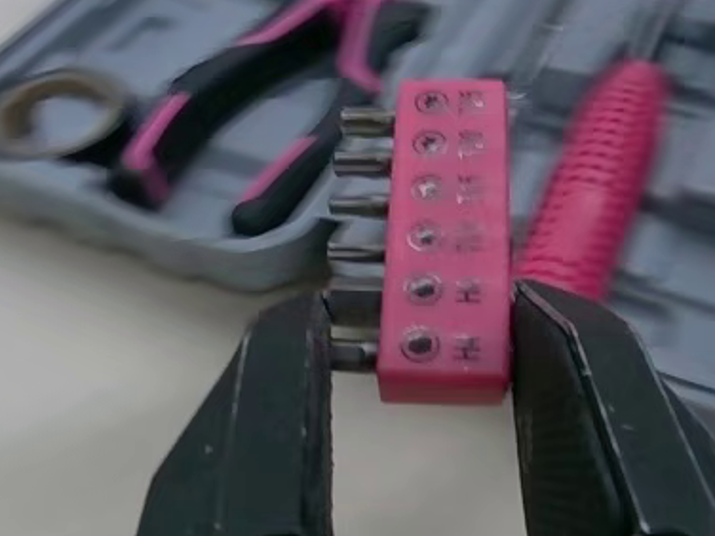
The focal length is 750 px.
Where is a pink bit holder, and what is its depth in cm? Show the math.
Pixel: (442, 238)
Opposite edges: (387, 239), (508, 243)
Apparent size = sqrt((508 - 387)^2 + (243 - 239)^2) = 121 px
True size: about 1.6 cm
Distance from the camera = focal length * true size / apparent size = 750 * 1.6 / 121 = 9.9 cm
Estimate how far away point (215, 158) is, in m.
0.202
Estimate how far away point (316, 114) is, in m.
0.214
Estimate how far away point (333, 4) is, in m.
0.223
